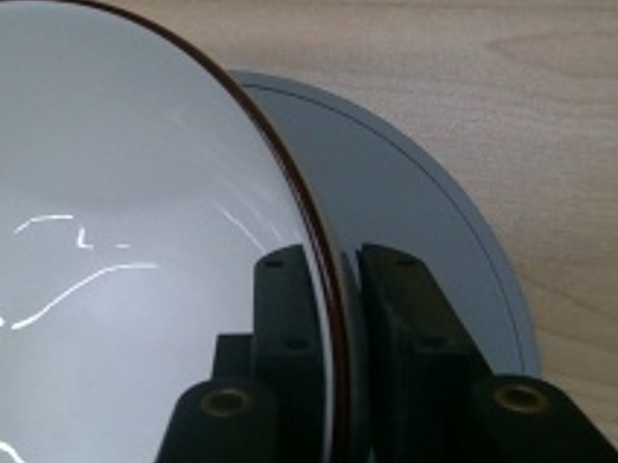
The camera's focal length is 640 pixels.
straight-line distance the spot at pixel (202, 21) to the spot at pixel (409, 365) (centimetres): 13
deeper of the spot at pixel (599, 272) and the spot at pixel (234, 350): spot at pixel (599, 272)
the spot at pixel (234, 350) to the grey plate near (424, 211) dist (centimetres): 8
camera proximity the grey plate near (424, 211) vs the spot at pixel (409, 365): spot at pixel (409, 365)
